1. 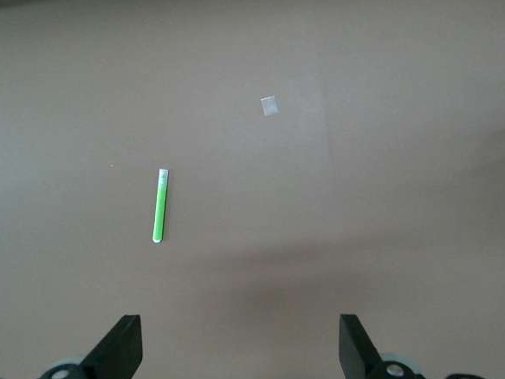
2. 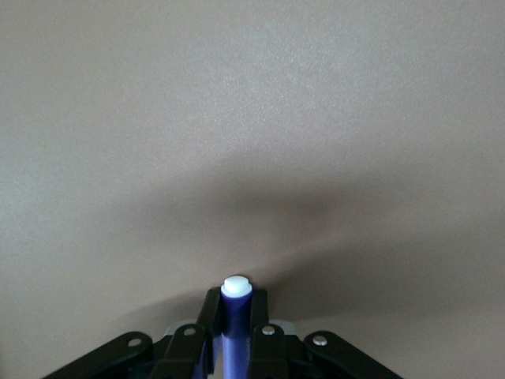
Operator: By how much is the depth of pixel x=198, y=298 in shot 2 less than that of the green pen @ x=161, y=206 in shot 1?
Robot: 44.7 centimetres
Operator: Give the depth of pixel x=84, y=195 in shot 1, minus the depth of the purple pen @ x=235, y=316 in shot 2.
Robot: 47.7 centimetres
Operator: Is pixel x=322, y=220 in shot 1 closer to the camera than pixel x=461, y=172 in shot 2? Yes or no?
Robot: No
